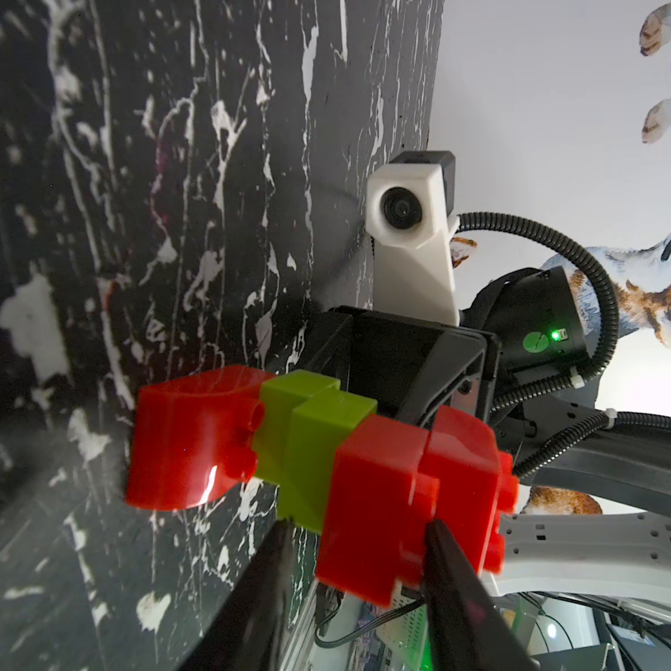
For the fingertips to be even with the lime green brick at [325, 420], the arm must advance 1.8 centimetres.
Centering the tool tip on the lime green brick at [325, 420] calls for a sideways translation of 0.9 centimetres to the left.
The gripper's vertical error to the lime green brick at [325, 420], expressed in its own frame, is 2.1 centimetres up.
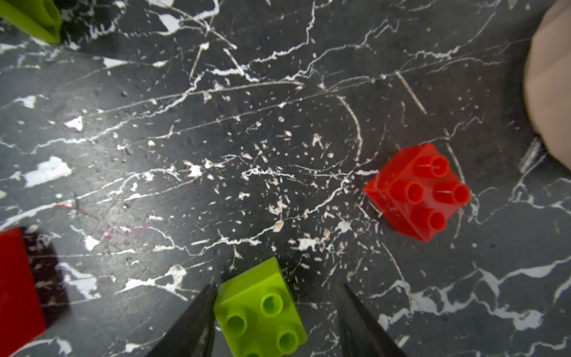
Centering the tool tip on the lime green lego brick at [256, 314] calls for a sideways translation of 0.9 centimetres to the left.
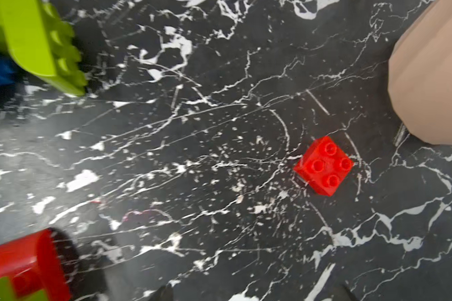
Centering the tool tip on the lime green lego brick at [43, 52] calls for a sideways translation of 12.1 centimetres to the left.
